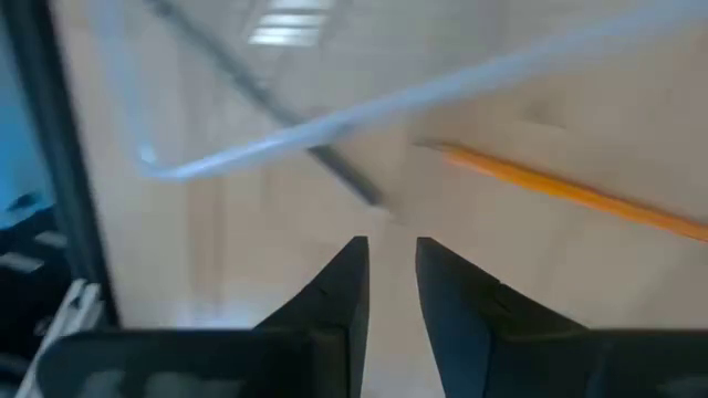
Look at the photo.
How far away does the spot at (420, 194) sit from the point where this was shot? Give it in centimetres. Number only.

17.7

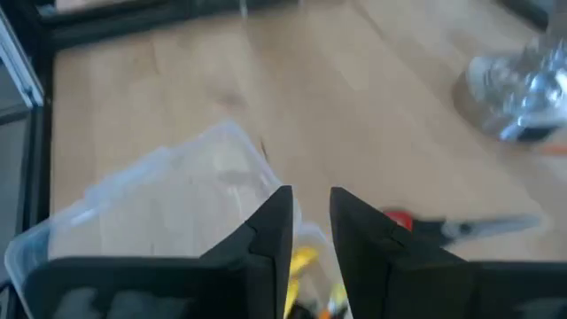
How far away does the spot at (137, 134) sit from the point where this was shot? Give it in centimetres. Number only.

34.4

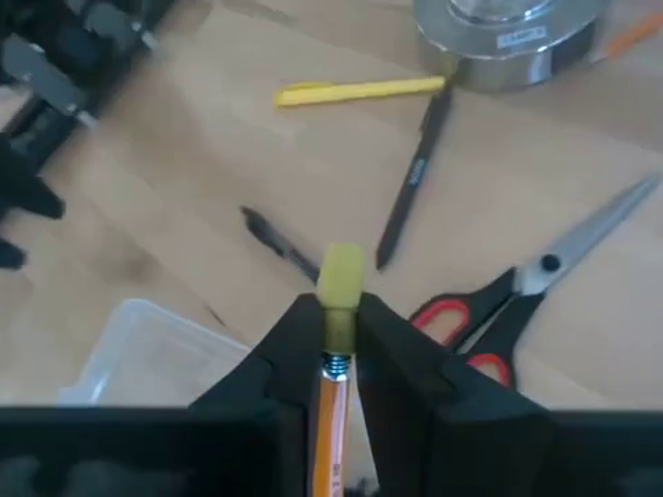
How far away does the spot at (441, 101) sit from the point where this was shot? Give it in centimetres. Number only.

32.1

